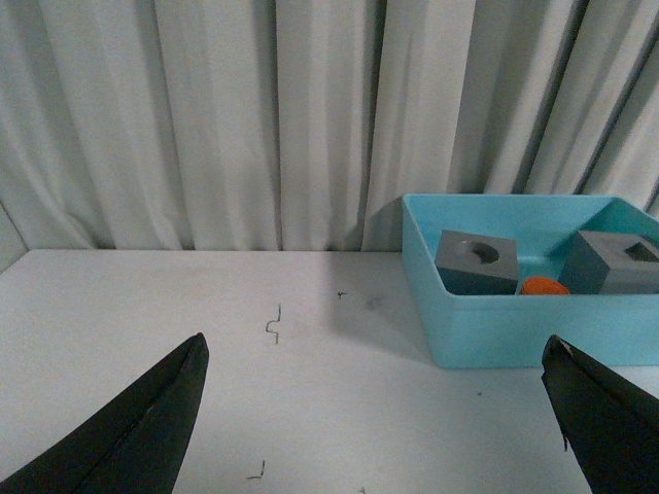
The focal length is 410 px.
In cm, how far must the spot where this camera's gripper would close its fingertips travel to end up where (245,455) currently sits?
30.3

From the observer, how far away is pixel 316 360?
17.53 inches

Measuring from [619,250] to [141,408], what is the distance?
0.550 meters

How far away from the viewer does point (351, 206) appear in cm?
58.7

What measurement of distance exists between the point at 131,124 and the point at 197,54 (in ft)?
0.412

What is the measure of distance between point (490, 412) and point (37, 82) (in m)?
0.633

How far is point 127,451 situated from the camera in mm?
67

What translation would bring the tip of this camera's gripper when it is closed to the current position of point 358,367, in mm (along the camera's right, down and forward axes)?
(23, 101, 335)

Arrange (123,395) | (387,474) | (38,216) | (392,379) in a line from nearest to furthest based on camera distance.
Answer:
(123,395)
(387,474)
(392,379)
(38,216)

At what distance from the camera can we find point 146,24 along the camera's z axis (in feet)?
1.509

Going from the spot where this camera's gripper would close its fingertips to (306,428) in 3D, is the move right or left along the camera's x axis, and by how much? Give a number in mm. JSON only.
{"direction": "left", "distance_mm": 30}

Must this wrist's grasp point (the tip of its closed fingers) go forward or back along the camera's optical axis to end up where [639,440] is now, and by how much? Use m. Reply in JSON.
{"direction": "back", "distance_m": 0.029}

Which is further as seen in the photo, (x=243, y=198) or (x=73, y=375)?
(x=243, y=198)

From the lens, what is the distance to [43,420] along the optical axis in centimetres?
37.9

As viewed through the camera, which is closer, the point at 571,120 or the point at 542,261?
the point at 571,120

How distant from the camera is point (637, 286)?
0.454 m

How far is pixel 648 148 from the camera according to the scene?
546 millimetres

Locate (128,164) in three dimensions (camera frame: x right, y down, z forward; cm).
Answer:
(-26.5, -11.8, 54.0)

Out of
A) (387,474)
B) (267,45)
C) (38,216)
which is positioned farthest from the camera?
(38,216)

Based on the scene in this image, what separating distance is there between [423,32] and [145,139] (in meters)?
0.362

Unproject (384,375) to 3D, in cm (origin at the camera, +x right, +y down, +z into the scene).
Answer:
(5.8, 12.7, 42.9)

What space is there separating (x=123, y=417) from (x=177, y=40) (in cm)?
48.8

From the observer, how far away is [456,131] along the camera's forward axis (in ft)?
1.762

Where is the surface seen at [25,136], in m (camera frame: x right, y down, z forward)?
(-0.393, -0.151, 0.526)

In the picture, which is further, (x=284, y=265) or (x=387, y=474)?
(x=284, y=265)

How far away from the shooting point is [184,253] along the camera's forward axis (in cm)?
62.3

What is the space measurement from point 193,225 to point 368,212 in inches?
10.07
